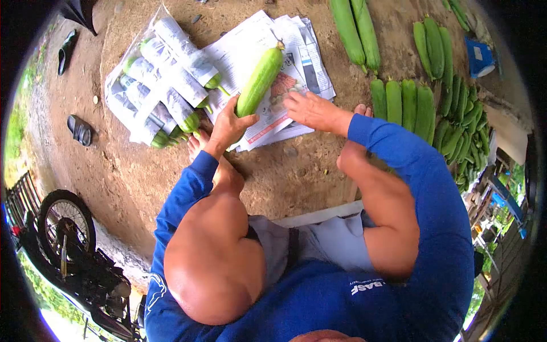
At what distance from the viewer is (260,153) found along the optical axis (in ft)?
1.849

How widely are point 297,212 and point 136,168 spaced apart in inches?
27.31

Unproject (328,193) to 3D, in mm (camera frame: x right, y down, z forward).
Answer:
(228, 80, 700)

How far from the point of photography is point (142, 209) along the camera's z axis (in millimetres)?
630

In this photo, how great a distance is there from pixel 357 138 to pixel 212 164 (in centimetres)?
32.1

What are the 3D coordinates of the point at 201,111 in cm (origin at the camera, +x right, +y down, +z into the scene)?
(-21.6, -18.7, 47.0)

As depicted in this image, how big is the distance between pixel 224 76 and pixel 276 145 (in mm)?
267

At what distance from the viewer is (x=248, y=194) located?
0.662m

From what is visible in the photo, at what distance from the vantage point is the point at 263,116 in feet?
1.592

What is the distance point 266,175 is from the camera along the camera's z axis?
61.5 centimetres

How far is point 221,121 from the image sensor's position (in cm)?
38.9

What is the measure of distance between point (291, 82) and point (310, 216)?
1.336 ft

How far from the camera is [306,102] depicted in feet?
1.298

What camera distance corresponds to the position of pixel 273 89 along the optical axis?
0.444 metres

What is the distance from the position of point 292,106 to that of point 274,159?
0.205 m

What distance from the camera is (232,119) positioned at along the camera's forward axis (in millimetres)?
393

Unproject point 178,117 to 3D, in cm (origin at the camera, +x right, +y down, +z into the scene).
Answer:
(-25.3, -15.2, 40.2)

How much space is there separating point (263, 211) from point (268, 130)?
0.355 meters
